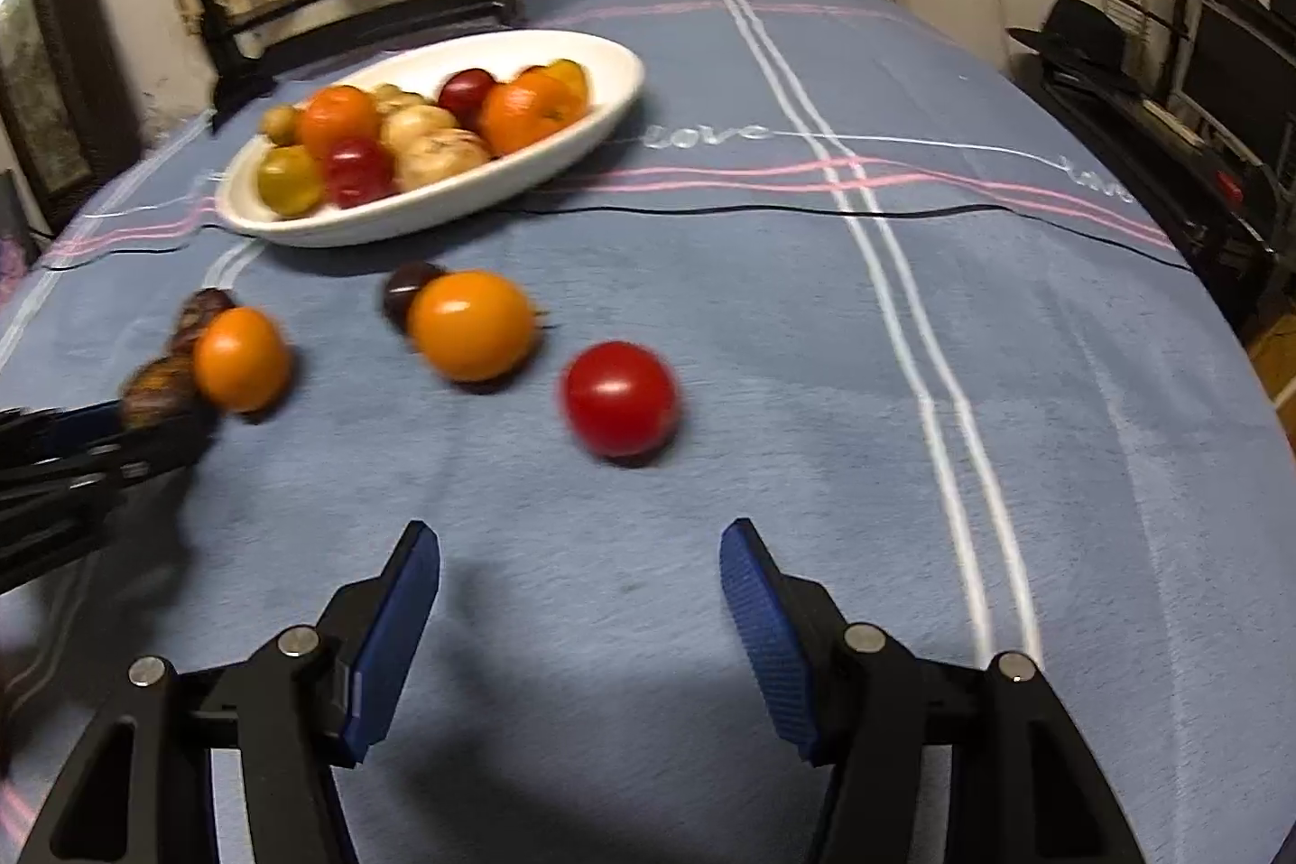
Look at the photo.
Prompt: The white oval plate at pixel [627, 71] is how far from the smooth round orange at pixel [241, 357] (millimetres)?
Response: about 240 mm

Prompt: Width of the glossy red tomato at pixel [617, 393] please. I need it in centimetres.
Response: about 2.9 cm

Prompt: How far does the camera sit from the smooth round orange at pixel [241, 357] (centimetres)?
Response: about 16.9 cm

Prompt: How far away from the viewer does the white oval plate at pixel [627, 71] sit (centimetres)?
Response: about 26.9 cm

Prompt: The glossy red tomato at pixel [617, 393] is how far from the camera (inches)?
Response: about 5.5 in

